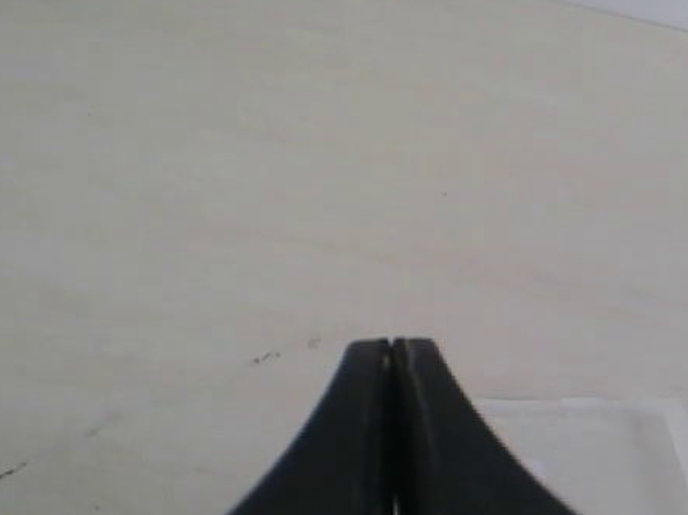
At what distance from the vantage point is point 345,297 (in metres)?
0.40

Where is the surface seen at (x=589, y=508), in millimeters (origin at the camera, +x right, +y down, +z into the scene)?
(113, 114, 357)

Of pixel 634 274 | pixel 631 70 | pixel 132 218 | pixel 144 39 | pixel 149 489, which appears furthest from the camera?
pixel 631 70

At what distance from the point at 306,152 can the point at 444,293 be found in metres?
0.12

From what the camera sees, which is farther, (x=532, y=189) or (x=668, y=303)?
(x=532, y=189)

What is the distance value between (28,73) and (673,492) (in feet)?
1.37

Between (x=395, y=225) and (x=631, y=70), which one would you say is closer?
(x=395, y=225)

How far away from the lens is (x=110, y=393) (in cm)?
35.3

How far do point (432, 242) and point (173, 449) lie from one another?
177 mm

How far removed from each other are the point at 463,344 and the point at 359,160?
0.434 feet

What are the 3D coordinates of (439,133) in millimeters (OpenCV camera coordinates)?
(62, -80, 484)

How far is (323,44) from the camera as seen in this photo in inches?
20.34

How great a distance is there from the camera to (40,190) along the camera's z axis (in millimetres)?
409

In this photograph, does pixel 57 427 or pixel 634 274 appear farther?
pixel 634 274

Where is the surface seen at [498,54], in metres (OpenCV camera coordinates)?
(0.113, -0.148, 0.543)

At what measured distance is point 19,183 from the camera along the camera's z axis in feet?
1.34

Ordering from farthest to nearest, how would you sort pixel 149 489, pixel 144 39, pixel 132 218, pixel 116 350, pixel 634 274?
pixel 144 39
pixel 634 274
pixel 132 218
pixel 116 350
pixel 149 489

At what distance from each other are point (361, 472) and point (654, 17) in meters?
0.61

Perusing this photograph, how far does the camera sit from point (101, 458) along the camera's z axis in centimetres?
33.6

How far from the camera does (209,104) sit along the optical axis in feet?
1.53

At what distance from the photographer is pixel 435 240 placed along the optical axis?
432 millimetres

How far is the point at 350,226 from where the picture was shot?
1.405ft

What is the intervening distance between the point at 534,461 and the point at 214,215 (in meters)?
0.21
